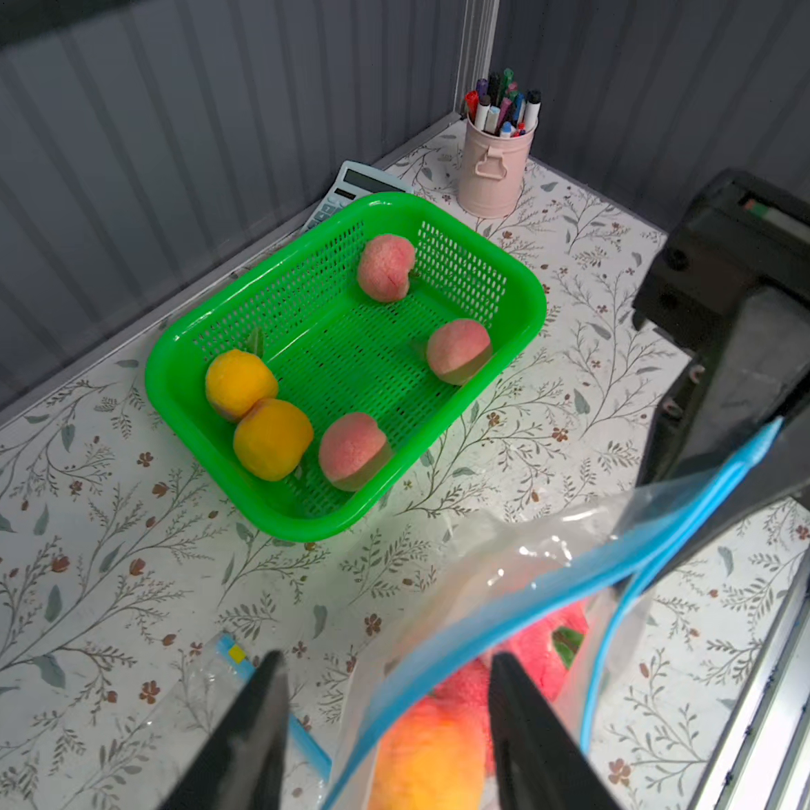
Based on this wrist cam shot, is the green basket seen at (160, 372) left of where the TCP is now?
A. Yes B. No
A. Yes
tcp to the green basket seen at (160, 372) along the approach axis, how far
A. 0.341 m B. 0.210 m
A. 0.341 m
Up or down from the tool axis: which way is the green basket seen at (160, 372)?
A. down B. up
A. down
